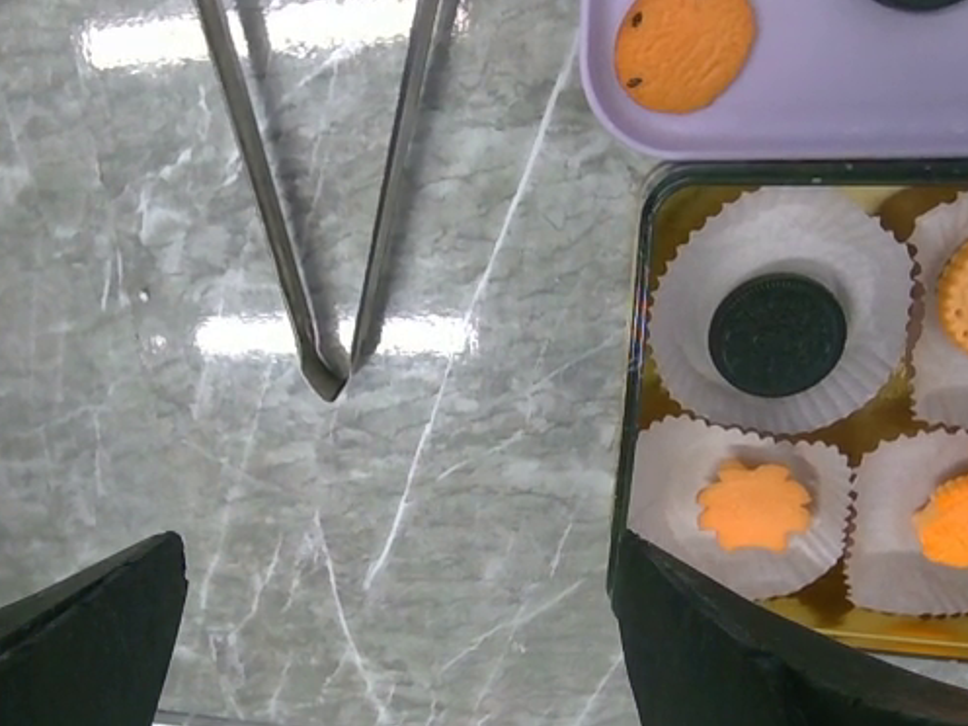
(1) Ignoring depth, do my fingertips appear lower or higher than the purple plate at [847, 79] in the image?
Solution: Lower
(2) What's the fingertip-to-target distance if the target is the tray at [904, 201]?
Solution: 0.213 m
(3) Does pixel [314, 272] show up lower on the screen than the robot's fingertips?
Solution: No
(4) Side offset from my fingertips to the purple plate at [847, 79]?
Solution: Right: 0.142 m
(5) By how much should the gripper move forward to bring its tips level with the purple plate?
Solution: 0.174 m
